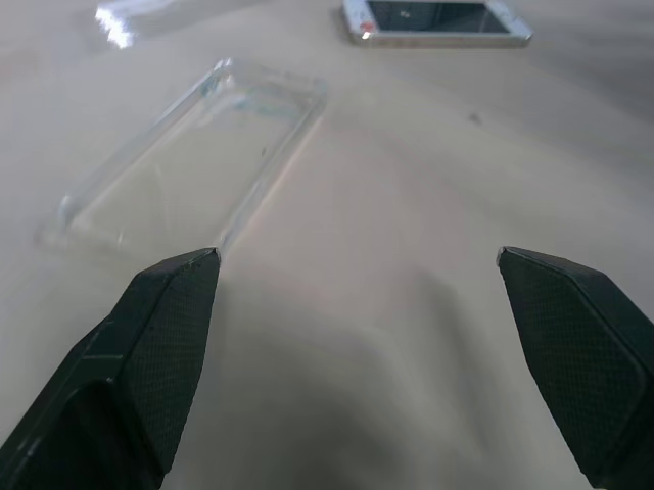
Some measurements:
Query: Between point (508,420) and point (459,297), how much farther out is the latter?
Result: approximately 24 mm
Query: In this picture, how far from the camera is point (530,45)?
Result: approximately 255 mm
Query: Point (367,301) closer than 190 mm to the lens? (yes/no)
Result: yes
